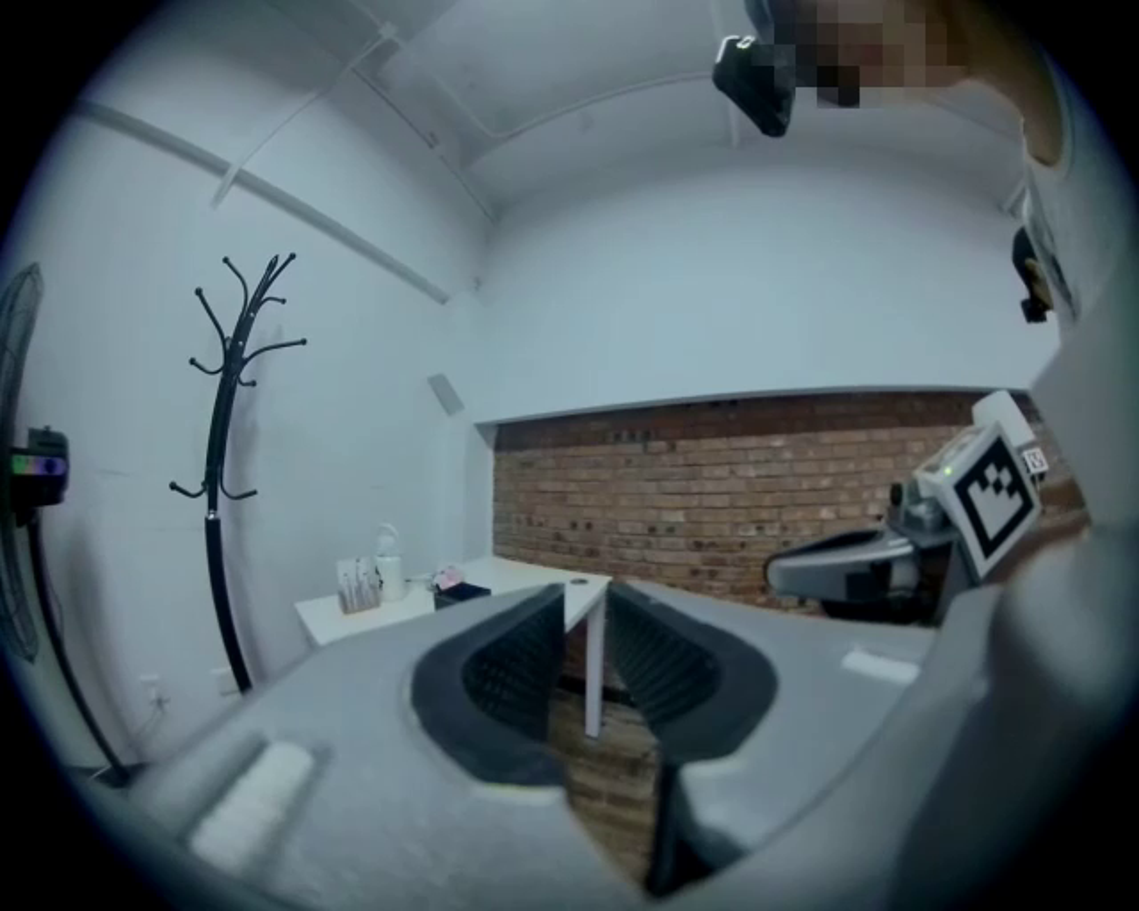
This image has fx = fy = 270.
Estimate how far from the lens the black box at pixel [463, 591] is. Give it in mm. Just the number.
514

